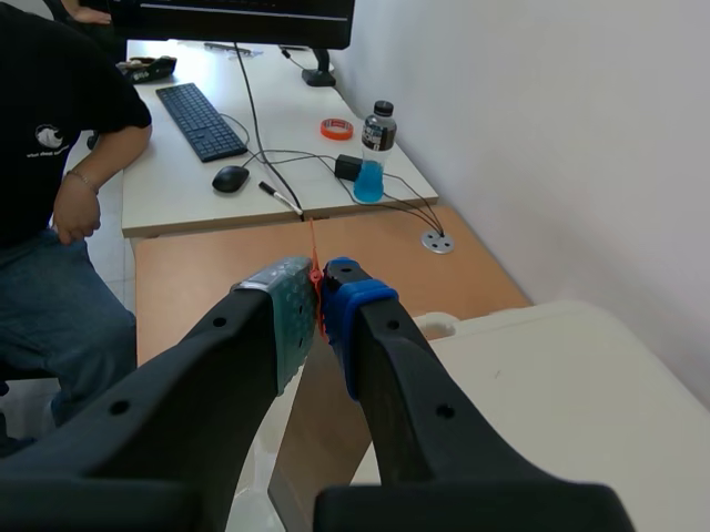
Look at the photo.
From where the picture was taken, the spot at [90, 387] is about 0.94 meters away.
The 3D distance between the spot at [453, 210] and the spot at [90, 387] comes to 0.91 meters.
When the spot at [138, 50] and the spot at [636, 188] are compared by distance to the camera, the closer is the spot at [636, 188].
Between the spot at [453, 210] and the spot at [171, 85], the nearer to the camera turns out to be the spot at [453, 210].
Seen from the camera, the spot at [164, 88] lies at a depth of 1.24 meters.
Measured point to point, the spot at [138, 50] and the spot at [171, 85] are 0.25 meters apart.
Seen from the camera, the spot at [321, 115] lies at a depth of 1.28 meters.
Taking depth into account, the spot at [164, 88] and the spot at [321, 115] are 0.45 meters apart.
